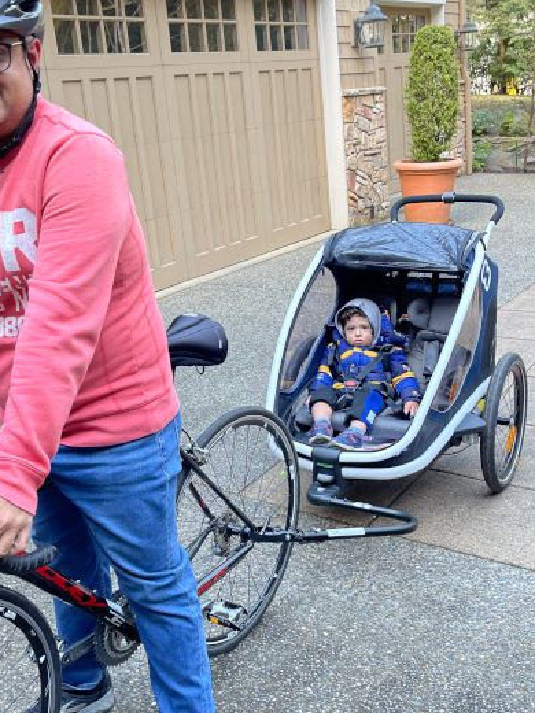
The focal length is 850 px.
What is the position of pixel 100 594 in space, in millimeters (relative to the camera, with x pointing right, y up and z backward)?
(-438, -624, -2220)

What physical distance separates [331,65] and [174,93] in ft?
8.71

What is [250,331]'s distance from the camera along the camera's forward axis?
624cm

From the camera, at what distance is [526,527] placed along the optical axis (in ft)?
11.1

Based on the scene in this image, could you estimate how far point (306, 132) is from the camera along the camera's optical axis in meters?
9.23

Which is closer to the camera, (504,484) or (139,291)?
(139,291)

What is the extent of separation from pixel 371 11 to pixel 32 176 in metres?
8.73

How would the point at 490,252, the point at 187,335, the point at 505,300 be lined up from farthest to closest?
the point at 490,252 > the point at 505,300 > the point at 187,335

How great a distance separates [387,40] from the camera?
1148 cm

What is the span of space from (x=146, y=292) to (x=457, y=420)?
6.38 feet

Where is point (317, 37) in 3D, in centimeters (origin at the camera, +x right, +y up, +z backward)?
(55, 350, -923)

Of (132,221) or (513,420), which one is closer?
(132,221)

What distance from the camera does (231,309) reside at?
6.83 meters

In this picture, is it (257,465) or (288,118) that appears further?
(288,118)

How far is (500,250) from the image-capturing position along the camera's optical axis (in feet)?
27.5

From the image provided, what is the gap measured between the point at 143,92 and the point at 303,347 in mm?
4020

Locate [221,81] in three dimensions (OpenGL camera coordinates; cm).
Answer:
(-43, 258, -787)

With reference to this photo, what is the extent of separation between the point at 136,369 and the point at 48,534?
0.61 metres

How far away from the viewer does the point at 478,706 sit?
2458 millimetres

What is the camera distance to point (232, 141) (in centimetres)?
810

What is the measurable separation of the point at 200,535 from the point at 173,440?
903mm

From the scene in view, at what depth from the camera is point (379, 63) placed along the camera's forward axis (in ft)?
37.0

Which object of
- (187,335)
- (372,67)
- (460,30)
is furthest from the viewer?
(460,30)
